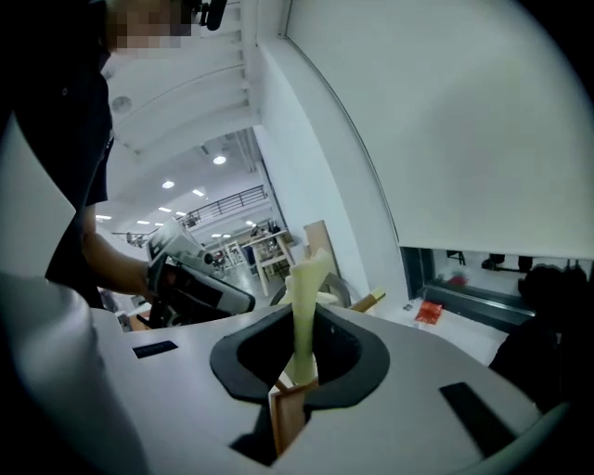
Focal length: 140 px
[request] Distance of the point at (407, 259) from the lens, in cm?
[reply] 62.4
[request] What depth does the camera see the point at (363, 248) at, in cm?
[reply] 59.3
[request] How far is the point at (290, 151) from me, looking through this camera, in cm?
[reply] 97.8
